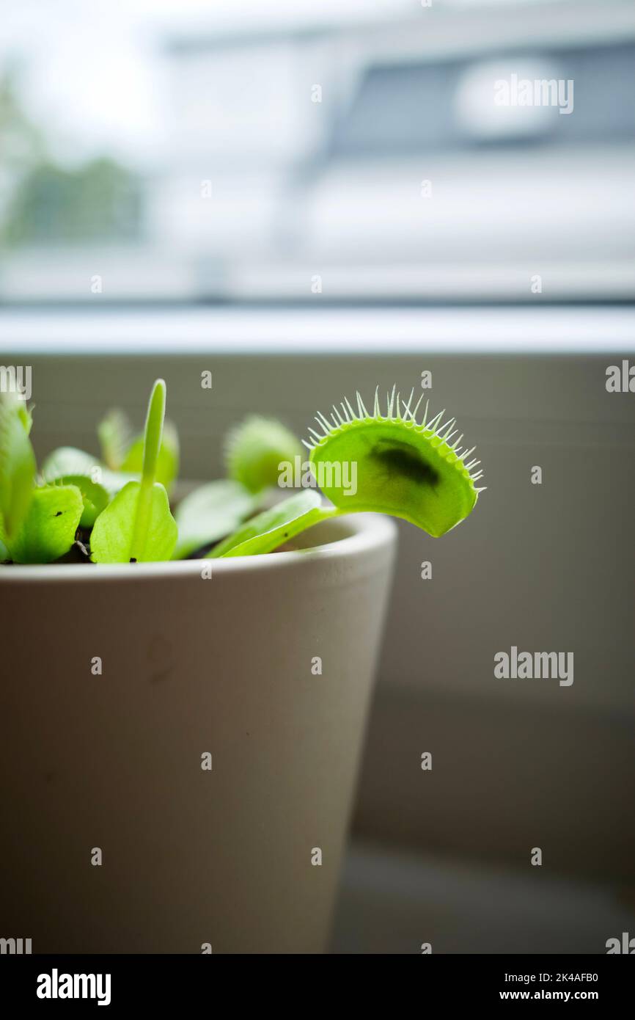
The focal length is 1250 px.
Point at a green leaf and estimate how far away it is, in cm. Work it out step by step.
Pixel: (140, 504)
Endpoints: (127, 561), (162, 379)
Size in the image = √((162 - 127)² + (561 - 379)²) = 185 px
Real size ≈ 2.5 cm
Depth = focal length · real size / size in the image = 1250 · 2.5 / 185 = 16.9 cm
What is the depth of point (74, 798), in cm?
15.6
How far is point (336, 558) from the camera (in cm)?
16.7
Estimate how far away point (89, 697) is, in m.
0.15
